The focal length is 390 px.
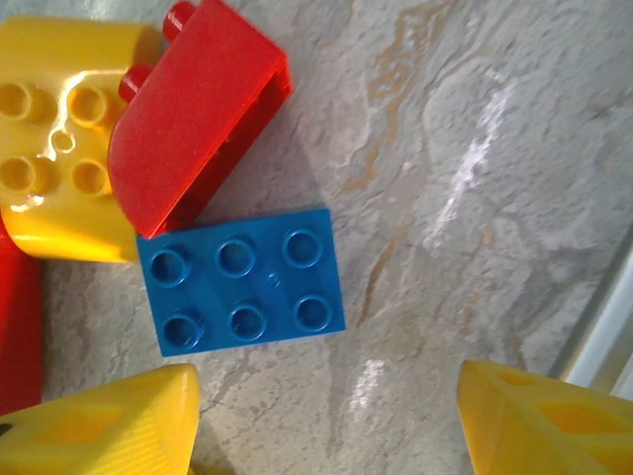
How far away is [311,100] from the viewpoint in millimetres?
107

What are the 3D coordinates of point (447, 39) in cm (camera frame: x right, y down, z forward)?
(3.5, -5.5, 10.6)

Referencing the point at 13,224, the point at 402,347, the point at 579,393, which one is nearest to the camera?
the point at 579,393

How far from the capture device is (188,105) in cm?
7.9

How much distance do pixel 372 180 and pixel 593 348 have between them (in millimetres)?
88

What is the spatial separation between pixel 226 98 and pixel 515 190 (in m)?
0.09

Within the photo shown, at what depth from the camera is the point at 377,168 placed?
11.1 cm

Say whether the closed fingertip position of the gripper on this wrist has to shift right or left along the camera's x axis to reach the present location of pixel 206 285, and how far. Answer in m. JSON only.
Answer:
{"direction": "left", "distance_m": 0.030}

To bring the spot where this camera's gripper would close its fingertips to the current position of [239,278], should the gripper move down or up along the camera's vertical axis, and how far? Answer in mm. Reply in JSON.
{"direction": "up", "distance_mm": 25}

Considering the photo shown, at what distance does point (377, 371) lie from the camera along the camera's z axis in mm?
121

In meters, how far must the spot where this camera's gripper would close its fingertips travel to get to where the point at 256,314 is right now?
0.02

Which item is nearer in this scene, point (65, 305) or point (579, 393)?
point (579, 393)

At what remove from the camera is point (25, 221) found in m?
0.09

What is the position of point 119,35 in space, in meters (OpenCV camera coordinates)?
(-0.046, -0.047, 0.088)

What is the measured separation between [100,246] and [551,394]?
104 millimetres

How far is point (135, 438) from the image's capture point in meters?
0.06

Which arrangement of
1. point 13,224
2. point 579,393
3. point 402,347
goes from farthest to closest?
point 402,347
point 13,224
point 579,393

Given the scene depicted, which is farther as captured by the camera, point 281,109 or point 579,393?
point 281,109

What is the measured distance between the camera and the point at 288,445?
0.12 m

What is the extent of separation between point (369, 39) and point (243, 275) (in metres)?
0.07

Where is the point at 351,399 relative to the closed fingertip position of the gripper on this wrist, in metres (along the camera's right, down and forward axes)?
(0.008, 0.016, 0.029)

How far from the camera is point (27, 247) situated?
98mm

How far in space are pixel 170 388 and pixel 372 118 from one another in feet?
0.28

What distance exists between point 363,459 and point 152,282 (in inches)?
3.48

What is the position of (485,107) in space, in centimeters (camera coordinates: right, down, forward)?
(4.6, -3.7, 10.9)

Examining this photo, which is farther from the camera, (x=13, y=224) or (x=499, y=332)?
(x=499, y=332)

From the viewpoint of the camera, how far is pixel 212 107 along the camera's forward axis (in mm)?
79
